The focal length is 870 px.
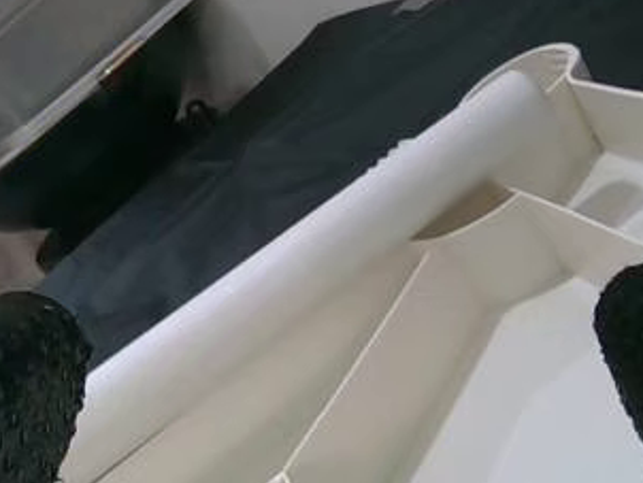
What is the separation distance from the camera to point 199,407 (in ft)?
1.014

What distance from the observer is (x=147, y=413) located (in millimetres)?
297

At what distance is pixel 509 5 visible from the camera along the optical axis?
1.823 ft

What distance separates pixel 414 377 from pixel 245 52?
29.15 inches

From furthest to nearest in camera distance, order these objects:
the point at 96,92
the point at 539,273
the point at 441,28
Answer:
1. the point at 96,92
2. the point at 441,28
3. the point at 539,273

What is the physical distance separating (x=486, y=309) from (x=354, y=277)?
0.047 meters

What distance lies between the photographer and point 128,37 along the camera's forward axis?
905 mm

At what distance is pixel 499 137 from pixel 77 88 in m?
0.653

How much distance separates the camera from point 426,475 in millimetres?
253

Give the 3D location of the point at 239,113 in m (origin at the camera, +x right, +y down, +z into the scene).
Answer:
(-0.076, -0.117, 0.789)

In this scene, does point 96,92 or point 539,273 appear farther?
point 96,92

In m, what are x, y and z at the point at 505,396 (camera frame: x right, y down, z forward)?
(0.055, 0.047, 0.259)

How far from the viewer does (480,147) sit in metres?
0.299

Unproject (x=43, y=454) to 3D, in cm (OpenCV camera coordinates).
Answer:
(-2.9, 2.2, 8.7)

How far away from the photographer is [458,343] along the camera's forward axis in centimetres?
28.5

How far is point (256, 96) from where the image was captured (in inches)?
31.45

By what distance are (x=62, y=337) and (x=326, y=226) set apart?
0.208 metres

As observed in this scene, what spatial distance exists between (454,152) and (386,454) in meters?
0.106

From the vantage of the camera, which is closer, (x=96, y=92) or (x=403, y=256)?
(x=403, y=256)

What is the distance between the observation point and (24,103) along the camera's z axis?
0.876 metres

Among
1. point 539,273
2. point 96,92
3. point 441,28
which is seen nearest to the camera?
point 539,273

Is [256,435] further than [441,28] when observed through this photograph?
No

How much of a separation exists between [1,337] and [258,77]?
0.916m
